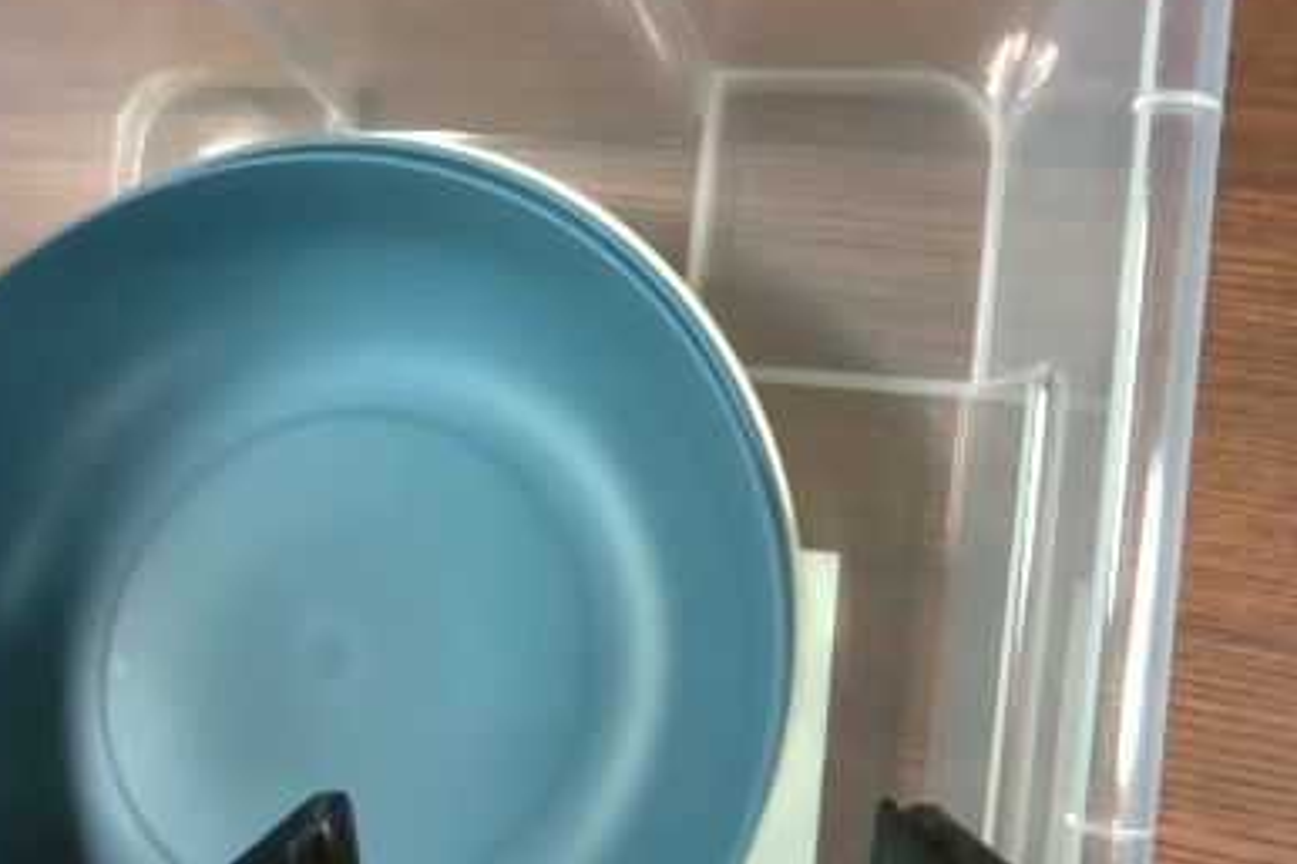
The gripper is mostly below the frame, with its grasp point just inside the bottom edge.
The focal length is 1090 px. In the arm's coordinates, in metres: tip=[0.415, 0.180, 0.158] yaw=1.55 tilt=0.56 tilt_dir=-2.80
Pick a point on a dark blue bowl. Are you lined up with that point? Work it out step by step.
Dark blue bowl: at (300, 519)
Going straight down, the gripper lands at: (768, 693)
Error right in the image ≈ -0.120 m
Error up in the image ≈ 0.032 m
Image right, in the arm's axes = (cos(yaw), sin(yaw)) = (cos(1.55), sin(1.55)) = (0.021, 1.000)
Image up, in the arm's axes = (-sin(yaw), cos(yaw)) = (-1.000, 0.021)
Move = error right × image right + error up × image up = -0.120 × (0.021, 1.000) + 0.032 × (-1.000, 0.021) = (-0.035, -0.119) m
Target = tip + move = (0.415, 0.180) + (-0.035, -0.119) = (0.380, 0.061) m
Length of the move = √((-0.035)² + (-0.119)²) = 0.124 m
Lined up (within 0.02 m)? 0.124 ≥ 0.02, so no
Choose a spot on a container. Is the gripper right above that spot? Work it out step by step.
Container: at (851, 58)
Going straight down, the gripper lands at: (768, 693)
Error right in the image ≈ 0.013 m
Error up in the image ≈ 0.144 m
Image right, in the arm's axes = (cos(yaw), sin(yaw)) = (cos(1.55), sin(1.55)) = (0.021, 1.000)
Image up, in the arm's axes = (-sin(yaw), cos(yaw)) = (-1.000, 0.021)
Move = error right × image right + error up × image up = 0.013 × (0.021, 1.000) + 0.144 × (-1.000, 0.021) = (-0.144, 0.016) m
Target = tip + move = (0.415, 0.180) + (-0.144, 0.016) = (0.271, 0.196) m
Length of the move = √((-0.144)² + 0.016²) = 0.145 m
Lined up (within 0.02 m)? 0.145 ≥ 0.02, so no
